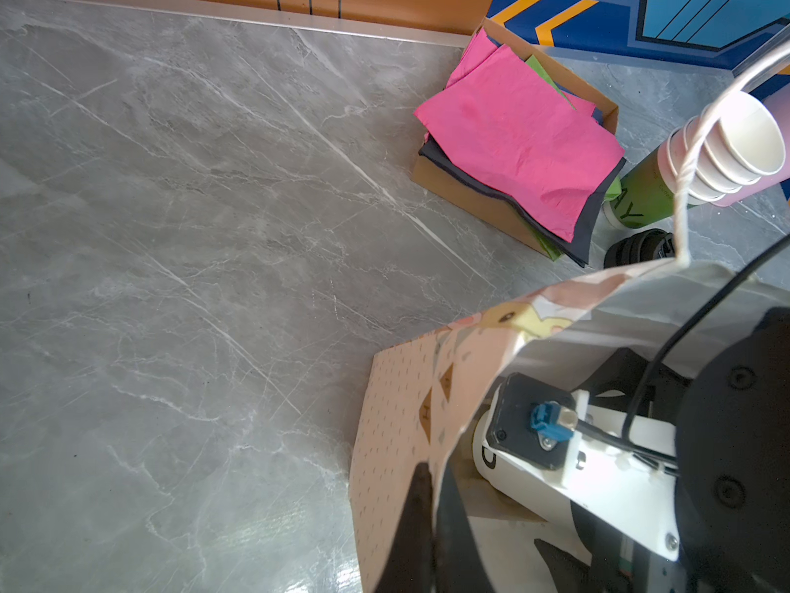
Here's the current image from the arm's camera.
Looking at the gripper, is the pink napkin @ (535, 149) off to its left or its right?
I'm going with right.

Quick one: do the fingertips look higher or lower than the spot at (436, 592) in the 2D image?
In the 2D image, the fingertips appear higher than the spot at (436, 592).

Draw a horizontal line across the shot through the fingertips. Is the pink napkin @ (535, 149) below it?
No.

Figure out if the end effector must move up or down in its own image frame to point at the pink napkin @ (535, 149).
The answer is up.

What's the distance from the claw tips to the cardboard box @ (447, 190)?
That's about 33.0cm.

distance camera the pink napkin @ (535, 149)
I'd say 39.2cm.

